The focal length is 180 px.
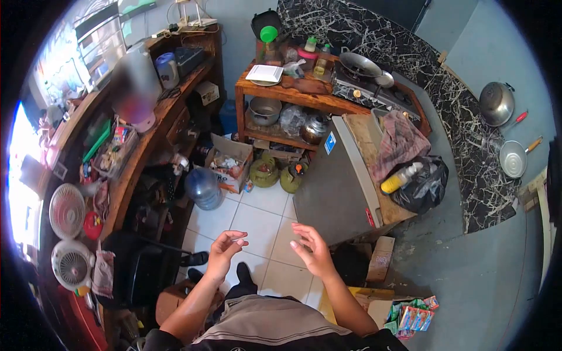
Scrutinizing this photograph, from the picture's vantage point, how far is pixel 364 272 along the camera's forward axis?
135.5 centimetres

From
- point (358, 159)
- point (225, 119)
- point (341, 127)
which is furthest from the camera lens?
point (225, 119)

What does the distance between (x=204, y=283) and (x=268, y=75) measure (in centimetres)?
102.6

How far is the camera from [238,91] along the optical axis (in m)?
0.994

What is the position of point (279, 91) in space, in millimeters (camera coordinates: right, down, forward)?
(-37, -520, 952)

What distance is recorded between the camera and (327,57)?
104.3 centimetres

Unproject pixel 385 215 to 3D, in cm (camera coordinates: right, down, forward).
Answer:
(36.1, 12.6, 57.1)

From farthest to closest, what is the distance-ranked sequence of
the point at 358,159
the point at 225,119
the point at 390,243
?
1. the point at 225,119
2. the point at 390,243
3. the point at 358,159

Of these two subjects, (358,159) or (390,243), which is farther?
(390,243)

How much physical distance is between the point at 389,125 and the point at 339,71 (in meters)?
0.634

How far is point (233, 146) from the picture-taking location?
1.597 m

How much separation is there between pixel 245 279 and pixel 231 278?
128mm

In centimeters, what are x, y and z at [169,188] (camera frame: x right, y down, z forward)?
(-78.5, 5.3, 102.9)

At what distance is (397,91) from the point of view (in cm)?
111.7

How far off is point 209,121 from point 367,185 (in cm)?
146.1

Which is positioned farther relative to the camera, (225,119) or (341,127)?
(225,119)

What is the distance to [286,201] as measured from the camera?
1.695 metres

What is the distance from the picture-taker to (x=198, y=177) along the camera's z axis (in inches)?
48.97

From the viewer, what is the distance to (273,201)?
66.10 inches

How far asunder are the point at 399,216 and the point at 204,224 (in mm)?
1451

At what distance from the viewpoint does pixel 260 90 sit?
0.972m

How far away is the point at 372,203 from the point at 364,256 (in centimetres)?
95.0

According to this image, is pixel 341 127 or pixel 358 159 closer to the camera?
pixel 358 159
